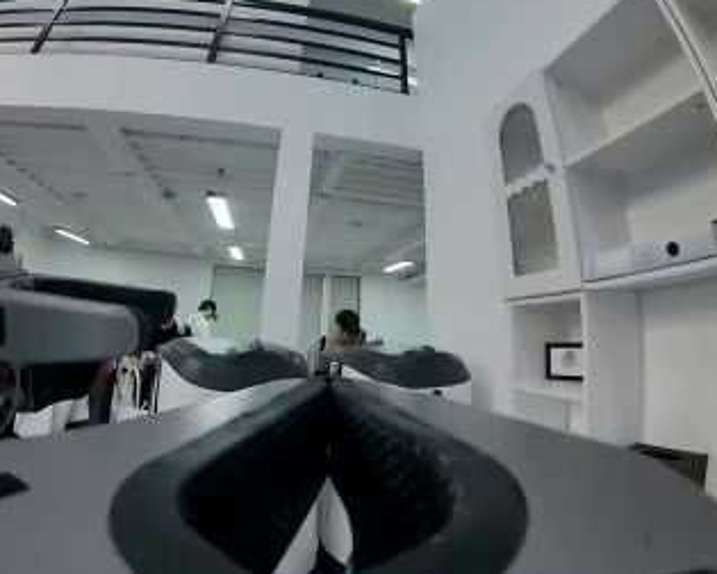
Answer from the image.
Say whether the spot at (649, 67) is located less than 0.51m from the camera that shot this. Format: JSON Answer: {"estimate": false}
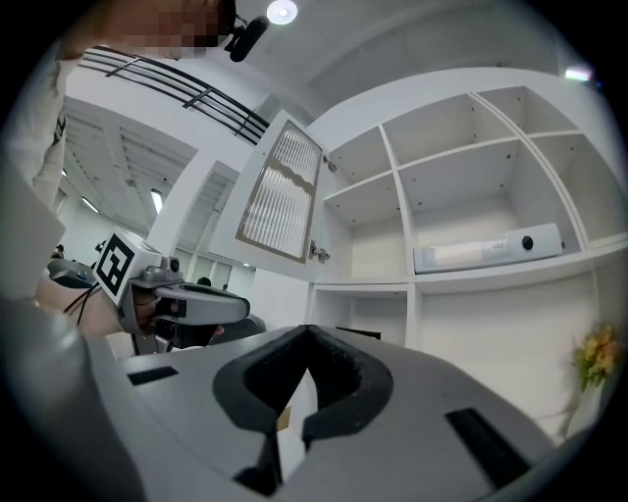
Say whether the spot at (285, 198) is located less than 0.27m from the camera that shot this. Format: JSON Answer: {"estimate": false}
